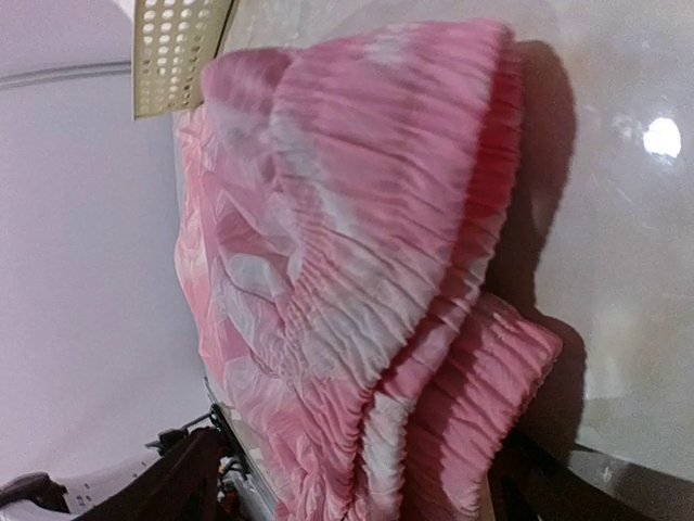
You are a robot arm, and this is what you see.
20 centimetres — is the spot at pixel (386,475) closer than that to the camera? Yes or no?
yes
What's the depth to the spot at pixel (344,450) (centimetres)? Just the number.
8
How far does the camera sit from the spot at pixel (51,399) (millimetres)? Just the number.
587
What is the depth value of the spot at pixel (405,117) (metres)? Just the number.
0.07
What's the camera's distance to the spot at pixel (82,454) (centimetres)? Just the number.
62
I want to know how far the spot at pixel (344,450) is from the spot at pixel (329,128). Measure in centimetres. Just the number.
7
